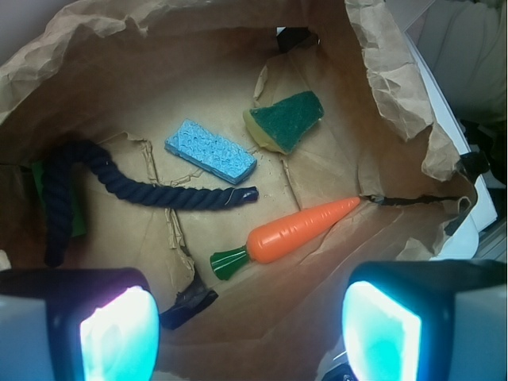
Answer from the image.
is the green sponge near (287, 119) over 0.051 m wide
No
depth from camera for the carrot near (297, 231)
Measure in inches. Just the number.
8.0
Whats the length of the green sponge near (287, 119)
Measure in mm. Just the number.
58
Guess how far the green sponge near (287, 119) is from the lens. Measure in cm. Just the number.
19.4
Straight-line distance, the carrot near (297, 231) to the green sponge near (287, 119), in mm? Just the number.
86
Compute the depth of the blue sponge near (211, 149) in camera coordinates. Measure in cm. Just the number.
20.6
